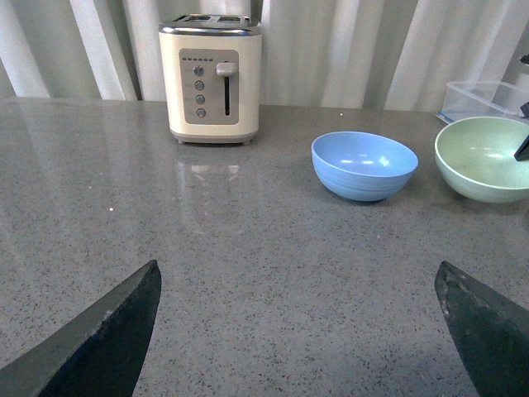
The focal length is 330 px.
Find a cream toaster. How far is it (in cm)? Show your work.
Position in the image: (210, 51)
Edge pixels: (164, 78), (259, 78)
Size in pixels = 259 - 164 = 95 px
Actual size ≈ 14.5 cm
Depth = focal length × actual size / size in pixels = 330 × 14.5 / 95 = 50.4 cm
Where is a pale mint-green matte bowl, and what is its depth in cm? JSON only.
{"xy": [476, 148], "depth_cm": 47.1}
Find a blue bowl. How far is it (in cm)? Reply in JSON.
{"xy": [360, 165], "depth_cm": 49.0}
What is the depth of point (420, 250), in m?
0.357
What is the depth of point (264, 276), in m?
0.314
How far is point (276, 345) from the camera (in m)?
0.254
